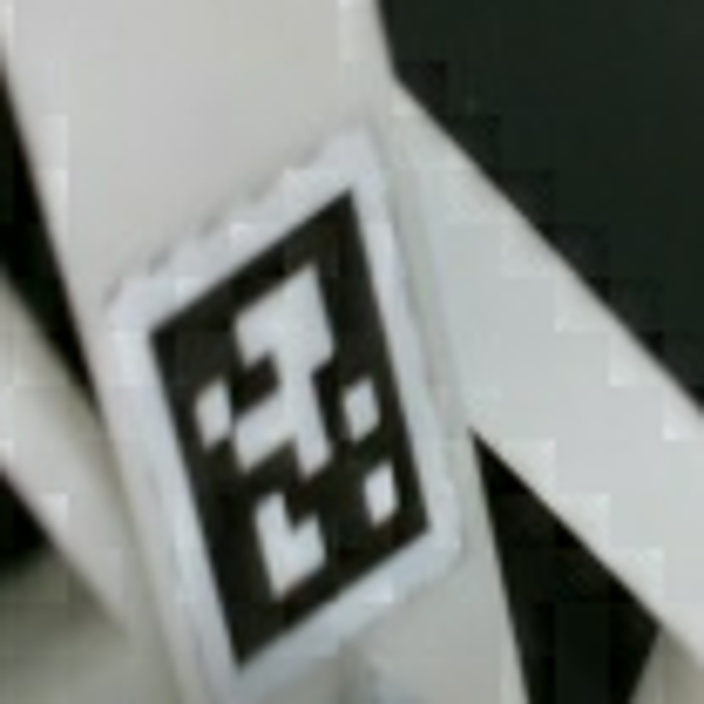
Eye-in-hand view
In camera coordinates, the point at (260, 436) has a depth of 98mm.
Of the point at (165, 301) and the point at (612, 226), the one farther from the camera is the point at (612, 226).
The distance from the camera to the point at (484, 382) is 174mm.
In this image, the point at (37, 233) is behind the point at (104, 84) by roughly 97mm.
